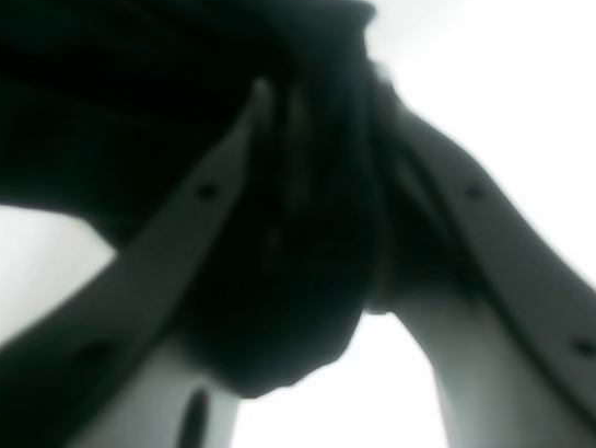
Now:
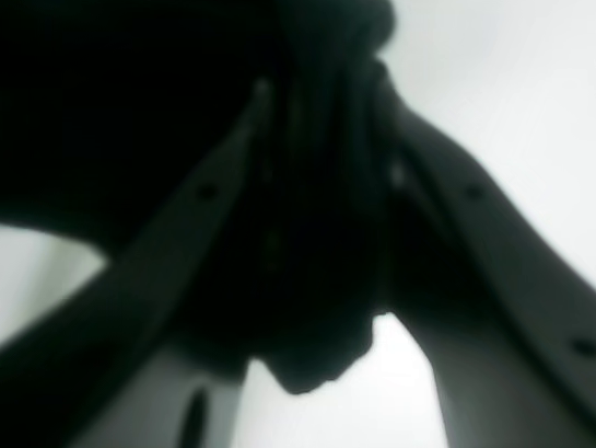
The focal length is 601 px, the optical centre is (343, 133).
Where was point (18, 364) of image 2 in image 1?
on the gripper
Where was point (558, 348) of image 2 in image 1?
on the gripper
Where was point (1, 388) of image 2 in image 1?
on the gripper
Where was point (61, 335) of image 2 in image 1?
on the gripper
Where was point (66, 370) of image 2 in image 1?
on the gripper
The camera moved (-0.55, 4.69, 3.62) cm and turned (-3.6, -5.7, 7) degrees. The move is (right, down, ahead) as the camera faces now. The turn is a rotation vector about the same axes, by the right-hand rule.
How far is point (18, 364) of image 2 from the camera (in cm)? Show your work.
In image 1: it moves with the camera, so can't triangulate
Depth ≈ 5.6 cm
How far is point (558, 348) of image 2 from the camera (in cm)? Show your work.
In image 1: it moves with the camera, so can't triangulate
Depth ≈ 5.8 cm
